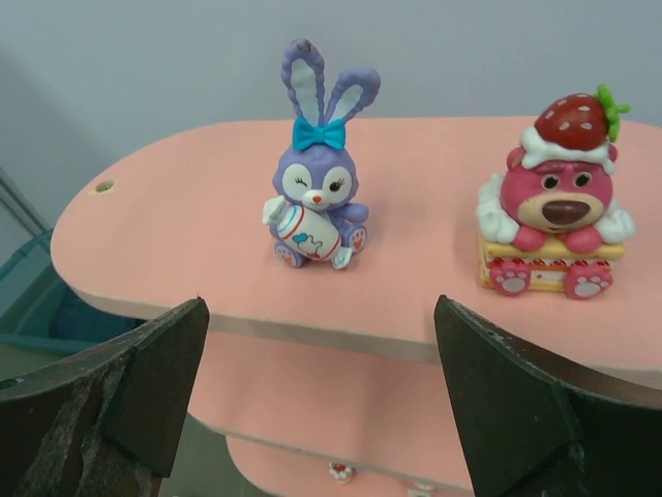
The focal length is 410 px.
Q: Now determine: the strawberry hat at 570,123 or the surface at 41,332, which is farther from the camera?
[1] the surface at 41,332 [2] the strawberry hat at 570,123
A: [1]
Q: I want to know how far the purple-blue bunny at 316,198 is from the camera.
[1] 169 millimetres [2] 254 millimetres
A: [1]
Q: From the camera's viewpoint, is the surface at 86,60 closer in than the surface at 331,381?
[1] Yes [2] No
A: [2]
